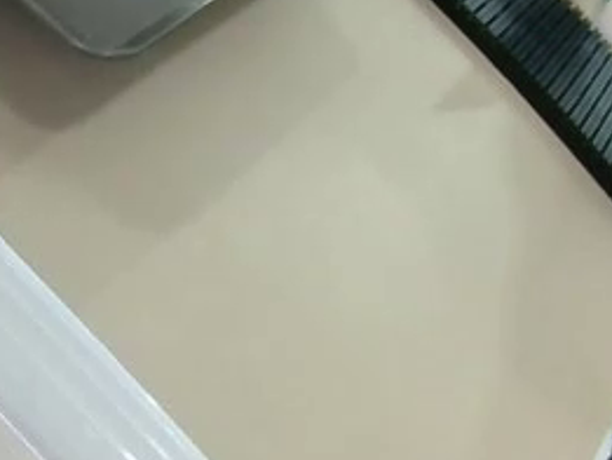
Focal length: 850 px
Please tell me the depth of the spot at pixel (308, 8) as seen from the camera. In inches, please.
About 27.2 inches.

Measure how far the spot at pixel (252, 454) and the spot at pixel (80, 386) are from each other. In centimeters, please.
About 15.4 centimeters.

